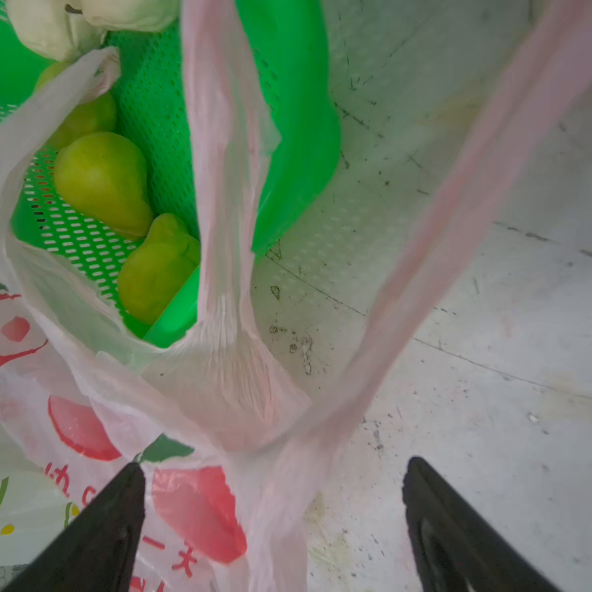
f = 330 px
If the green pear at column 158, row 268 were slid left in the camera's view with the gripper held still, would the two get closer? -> no
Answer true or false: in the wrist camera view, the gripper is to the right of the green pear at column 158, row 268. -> true
